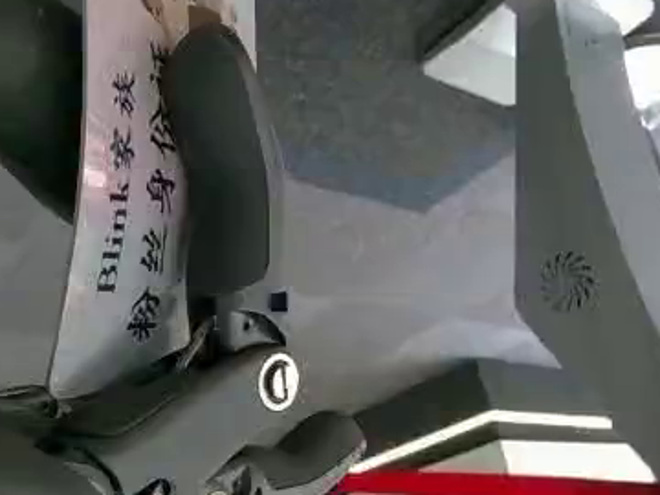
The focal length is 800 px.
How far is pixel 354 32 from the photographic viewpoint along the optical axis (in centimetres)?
144.8

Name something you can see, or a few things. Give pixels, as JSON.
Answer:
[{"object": "white card", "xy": [151, 79]}]

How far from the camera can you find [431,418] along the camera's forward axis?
3.21 meters

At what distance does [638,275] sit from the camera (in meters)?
1.17

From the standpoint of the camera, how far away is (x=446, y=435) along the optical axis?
3.15 meters

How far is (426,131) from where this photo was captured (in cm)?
176.7

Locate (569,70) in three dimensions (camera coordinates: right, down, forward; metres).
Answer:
(0.376, -0.284, 1.326)

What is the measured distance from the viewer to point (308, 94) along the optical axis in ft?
5.17

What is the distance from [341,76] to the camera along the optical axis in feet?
5.07

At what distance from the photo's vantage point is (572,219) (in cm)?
125.9

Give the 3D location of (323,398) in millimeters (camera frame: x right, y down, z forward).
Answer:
(-38, 624, 3318)

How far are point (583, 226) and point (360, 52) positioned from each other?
529mm
